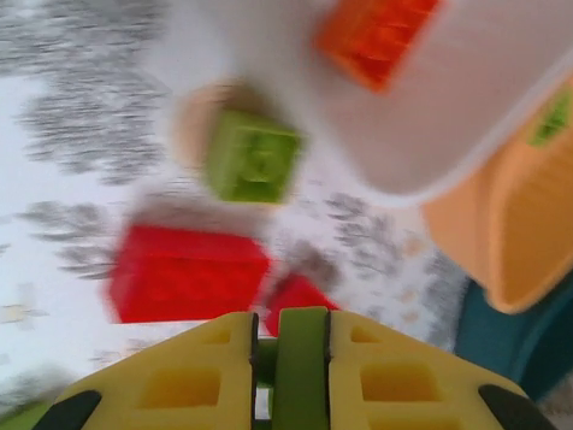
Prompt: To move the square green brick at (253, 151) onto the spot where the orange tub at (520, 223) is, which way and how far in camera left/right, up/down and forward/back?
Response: 18.1 cm right, 4.7 cm down, 15.2 cm forward

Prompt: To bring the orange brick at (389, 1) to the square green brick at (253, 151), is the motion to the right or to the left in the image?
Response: Left

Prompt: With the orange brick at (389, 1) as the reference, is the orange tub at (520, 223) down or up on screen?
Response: Down

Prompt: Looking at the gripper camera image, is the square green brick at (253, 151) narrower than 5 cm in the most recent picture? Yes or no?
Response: Yes

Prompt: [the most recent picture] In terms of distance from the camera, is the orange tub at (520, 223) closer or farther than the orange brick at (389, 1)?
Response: Farther

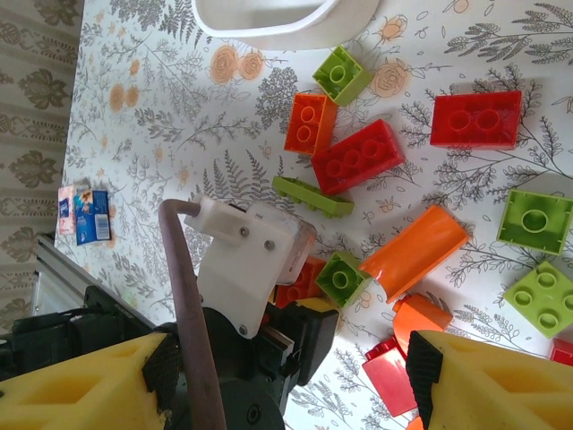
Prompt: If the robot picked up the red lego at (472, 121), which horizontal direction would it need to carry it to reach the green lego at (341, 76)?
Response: Left

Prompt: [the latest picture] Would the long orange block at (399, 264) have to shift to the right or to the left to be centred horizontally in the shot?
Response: Left

